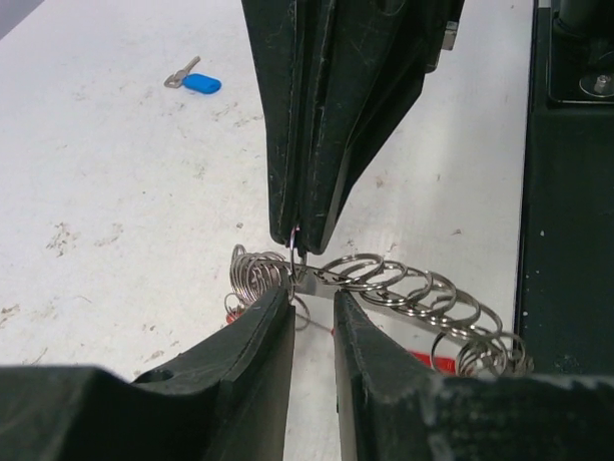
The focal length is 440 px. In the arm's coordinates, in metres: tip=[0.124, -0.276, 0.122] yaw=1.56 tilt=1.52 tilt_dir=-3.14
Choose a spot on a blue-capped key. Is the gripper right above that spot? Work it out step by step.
Blue-capped key: at (198, 82)
Where the gripper would land: (355, 395)
Gap right in the image ≈ -0.150 m
Gap up in the image ≈ 0.320 m
Image right, in the arm's axes = (cos(yaw), sin(yaw)) = (cos(1.56), sin(1.56)) = (0.011, 1.000)
Image up, in the arm's axes = (-sin(yaw), cos(yaw)) = (-1.000, 0.011)
Move = gap right * image right + gap up * image up = -0.150 * (0.011, 1.000) + 0.320 * (-1.000, 0.011) = (-0.322, -0.146) m
Goal = tip + move = (0.124, -0.276) + (-0.322, -0.146) = (-0.198, -0.422) m
Length of the move = sqrt((-0.322)^2 + (-0.146)^2) = 0.354 m
Lined up (within 0.02 m)? 0.354 >= 0.02, so no
